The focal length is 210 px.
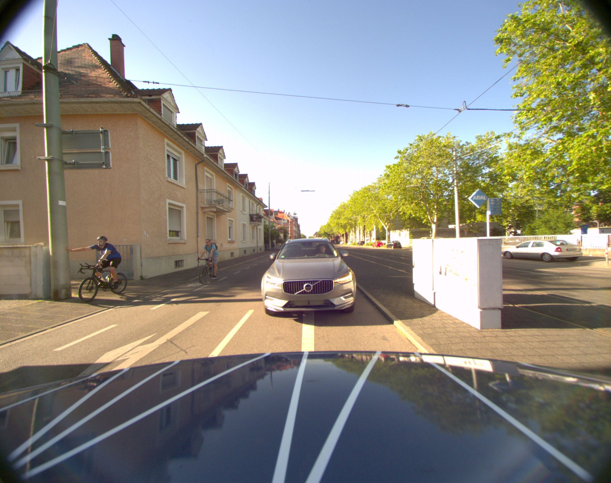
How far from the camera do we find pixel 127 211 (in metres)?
9.20

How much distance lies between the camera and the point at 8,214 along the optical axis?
30.9ft

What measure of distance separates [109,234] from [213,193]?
6.30 m

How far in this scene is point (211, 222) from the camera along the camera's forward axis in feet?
54.2

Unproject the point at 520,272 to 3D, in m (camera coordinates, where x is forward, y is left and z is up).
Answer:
(9.16, -9.14, -1.21)

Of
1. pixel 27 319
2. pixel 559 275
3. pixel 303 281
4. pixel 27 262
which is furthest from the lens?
pixel 559 275

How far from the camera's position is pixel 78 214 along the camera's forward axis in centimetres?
916

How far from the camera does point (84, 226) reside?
925 cm

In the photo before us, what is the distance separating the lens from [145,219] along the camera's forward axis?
31.5 ft

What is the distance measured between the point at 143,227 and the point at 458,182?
106 feet

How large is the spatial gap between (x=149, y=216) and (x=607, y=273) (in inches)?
809

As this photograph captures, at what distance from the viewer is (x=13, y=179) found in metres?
9.21

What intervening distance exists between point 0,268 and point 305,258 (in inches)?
330

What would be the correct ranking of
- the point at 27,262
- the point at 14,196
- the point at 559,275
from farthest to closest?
the point at 14,196 → the point at 559,275 → the point at 27,262

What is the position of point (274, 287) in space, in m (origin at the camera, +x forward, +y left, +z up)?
(3.90, 0.58, -0.79)

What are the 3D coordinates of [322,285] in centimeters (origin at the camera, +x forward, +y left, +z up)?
(382, -29, -73)

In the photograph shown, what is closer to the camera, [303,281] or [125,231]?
[303,281]

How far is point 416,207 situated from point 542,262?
16546mm

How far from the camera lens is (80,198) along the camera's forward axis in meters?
9.18

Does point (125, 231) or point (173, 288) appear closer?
point (173, 288)

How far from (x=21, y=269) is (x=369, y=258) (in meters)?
17.8

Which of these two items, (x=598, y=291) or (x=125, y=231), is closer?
(x=598, y=291)

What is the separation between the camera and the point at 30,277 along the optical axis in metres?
5.78
